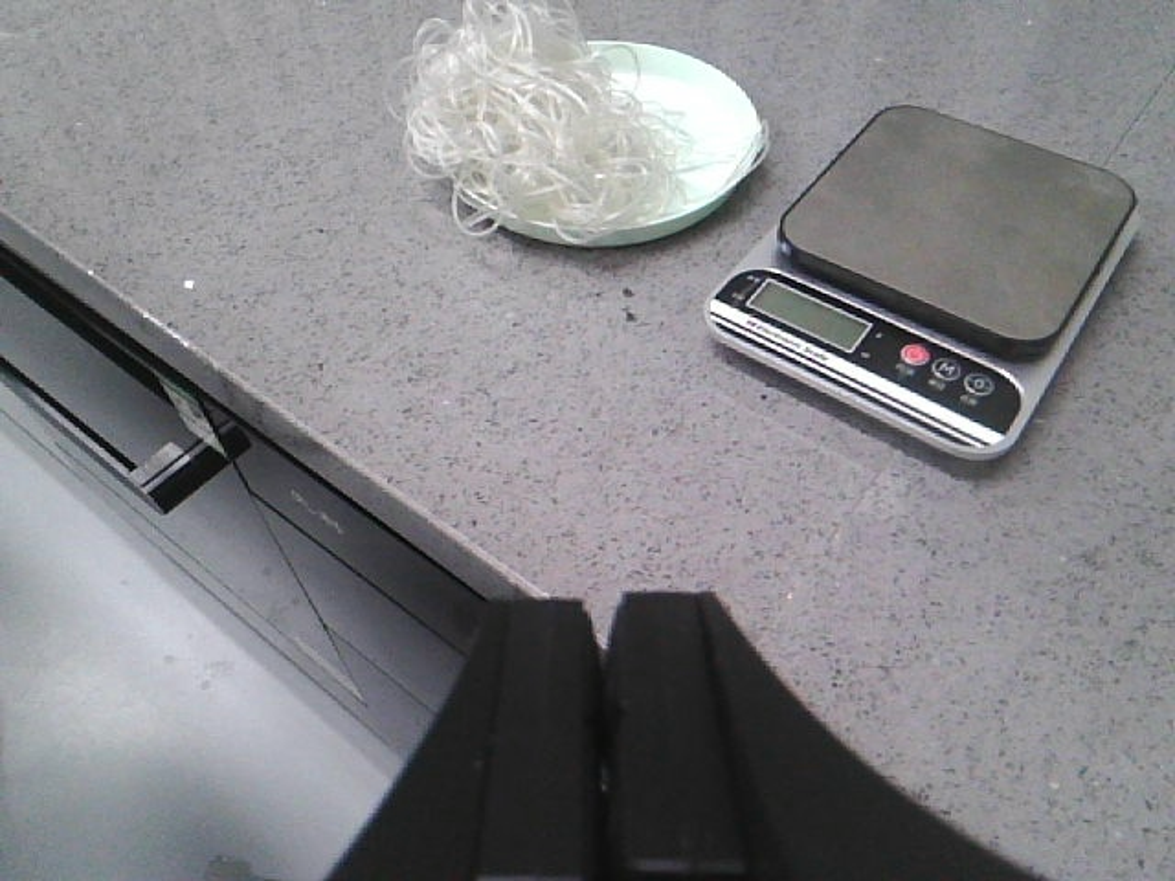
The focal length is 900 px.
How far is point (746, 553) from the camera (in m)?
0.367
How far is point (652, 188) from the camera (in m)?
0.476
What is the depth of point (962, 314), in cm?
39.9
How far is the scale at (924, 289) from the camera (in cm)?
40.8
